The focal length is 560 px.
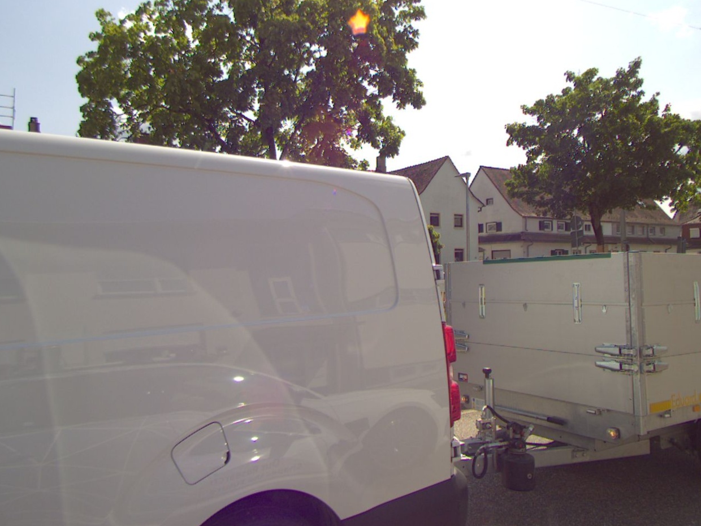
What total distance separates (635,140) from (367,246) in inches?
999

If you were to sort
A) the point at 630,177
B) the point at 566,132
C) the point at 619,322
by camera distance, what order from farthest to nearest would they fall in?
the point at 566,132 → the point at 630,177 → the point at 619,322

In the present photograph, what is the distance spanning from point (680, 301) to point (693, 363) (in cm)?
38

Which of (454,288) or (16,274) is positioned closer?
(16,274)

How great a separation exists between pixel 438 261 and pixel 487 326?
0.36 meters

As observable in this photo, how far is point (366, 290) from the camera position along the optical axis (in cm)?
213

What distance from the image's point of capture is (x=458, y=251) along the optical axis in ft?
8.16

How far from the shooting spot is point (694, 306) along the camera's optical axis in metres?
3.65

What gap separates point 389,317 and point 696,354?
255cm

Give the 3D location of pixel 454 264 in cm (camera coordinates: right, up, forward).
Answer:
(45, 0, 245)

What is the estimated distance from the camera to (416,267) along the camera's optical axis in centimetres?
231

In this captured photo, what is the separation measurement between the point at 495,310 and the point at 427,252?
17.0 inches

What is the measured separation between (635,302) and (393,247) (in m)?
2.29

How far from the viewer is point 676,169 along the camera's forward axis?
24.6 metres

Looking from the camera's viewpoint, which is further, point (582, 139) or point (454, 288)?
point (582, 139)

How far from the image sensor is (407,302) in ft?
7.36

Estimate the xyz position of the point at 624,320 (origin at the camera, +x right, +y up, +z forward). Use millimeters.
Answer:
(1827, -369, 3852)

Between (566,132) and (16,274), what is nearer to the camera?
(16,274)

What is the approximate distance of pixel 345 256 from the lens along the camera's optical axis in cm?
215

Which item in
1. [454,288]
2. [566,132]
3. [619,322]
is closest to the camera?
[454,288]

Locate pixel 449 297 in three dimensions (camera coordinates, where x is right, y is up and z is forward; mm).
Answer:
(413, -138, 2378)

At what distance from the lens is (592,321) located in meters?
4.04

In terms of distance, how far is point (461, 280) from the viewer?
245cm
